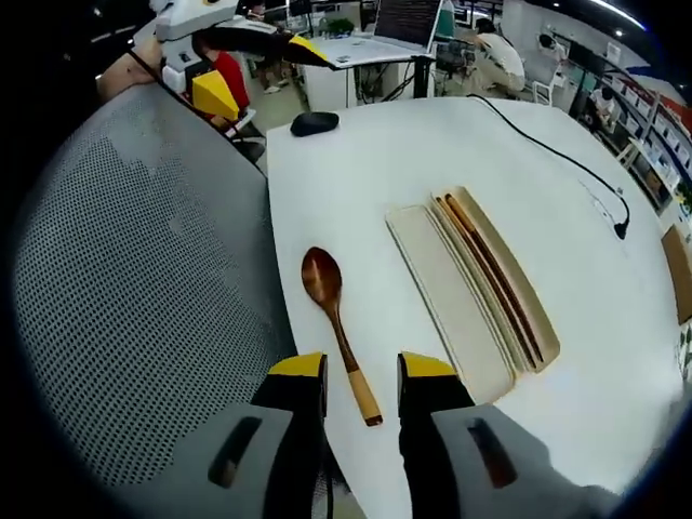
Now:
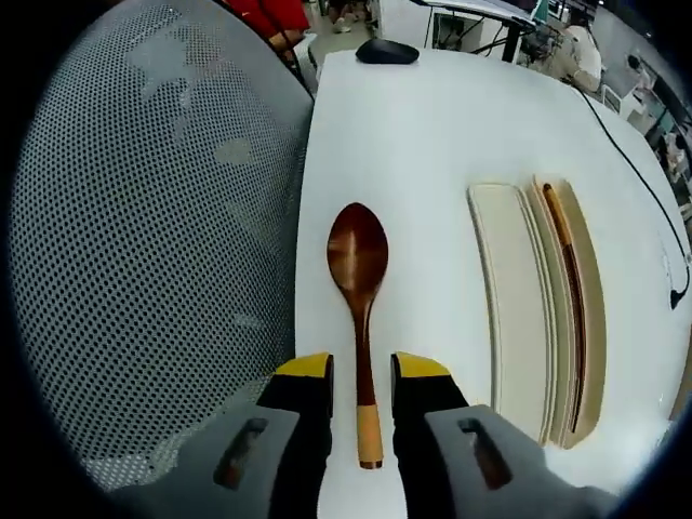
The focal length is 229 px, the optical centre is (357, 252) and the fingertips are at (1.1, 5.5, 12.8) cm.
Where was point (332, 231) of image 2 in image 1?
[302, 268]
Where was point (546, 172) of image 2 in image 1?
[446, 185]
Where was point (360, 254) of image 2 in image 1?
[323, 278]
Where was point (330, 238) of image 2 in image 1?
[302, 272]
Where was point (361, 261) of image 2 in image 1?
[325, 282]
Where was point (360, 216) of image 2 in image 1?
[318, 254]
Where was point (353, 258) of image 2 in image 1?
[319, 282]
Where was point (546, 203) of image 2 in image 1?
[449, 208]
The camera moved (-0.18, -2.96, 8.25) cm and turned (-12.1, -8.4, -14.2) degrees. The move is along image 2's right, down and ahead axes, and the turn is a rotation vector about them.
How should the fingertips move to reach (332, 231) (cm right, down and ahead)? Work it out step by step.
Match in image 1: (302, 268)
Lens distortion: small
Without the rotation = (302, 268) rotated by (12.1, 8.4, 14.2) degrees = (340, 210)
Disparity in y = 210 - 231 = -21 px
Pixels from centre = 210 - 252 = -42 px
Depth = (focal length × move down - pixels from centre × move ahead) / disparity = (229 × (-2.96) - (-42) × 8.25) / (-21) = (-677.84 - (-346.5)) / (-21) = -331.34 / (-21) = 15.8 cm
Right of the camera = (x - centre x) × depth / focal length = (332 - 357) × 15.8 / 229 = -1.7 cm
Down from the camera = (y - centre y) × depth / focal length = (231 - 252) × 15.8 / 229 = -1.4 cm
Offset = (right, down, depth) - fingertips = (-1.7, -1.4, 15.8) - (1.1, 5.5, 12.8) = (-2.8, -6.9, 3.0) cm
Between the fingers? no
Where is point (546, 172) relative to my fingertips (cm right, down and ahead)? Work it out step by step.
Match in image 1: (446, 185)
Lens distortion: too large to triangulate
Depth by eye ≈ 16.8 cm
Right of the camera ≈ 19.8 cm
Down from the camera ≈ -8.4 cm
Offset = (right, down, depth) - fingertips = (19.8, -8.4, 16.8) - (1.1, 5.5, 12.8) = (18.7, -13.9, 4.0) cm
Between the fingers? no
